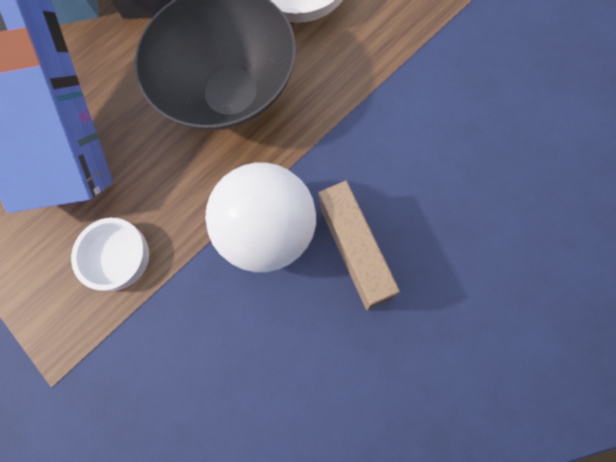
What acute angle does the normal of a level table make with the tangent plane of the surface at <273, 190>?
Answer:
About 66 deg.
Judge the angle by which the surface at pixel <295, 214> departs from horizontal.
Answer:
About 48 deg.
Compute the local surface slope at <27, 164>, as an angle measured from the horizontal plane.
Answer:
About 38 deg.
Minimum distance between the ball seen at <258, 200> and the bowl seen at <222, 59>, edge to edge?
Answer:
About 1.2 inches.
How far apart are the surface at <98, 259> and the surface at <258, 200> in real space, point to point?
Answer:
About 6.0 inches.
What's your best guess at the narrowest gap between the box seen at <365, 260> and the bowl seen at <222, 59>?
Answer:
About 2.8 inches.
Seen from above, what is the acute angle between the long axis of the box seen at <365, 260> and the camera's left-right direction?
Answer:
About 67 deg.
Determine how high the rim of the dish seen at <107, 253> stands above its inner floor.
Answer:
About 0.5 inches.
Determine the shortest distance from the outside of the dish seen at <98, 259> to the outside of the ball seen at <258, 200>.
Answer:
About 2.3 inches.
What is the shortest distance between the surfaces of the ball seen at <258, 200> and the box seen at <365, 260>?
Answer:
About 0.2 inches.
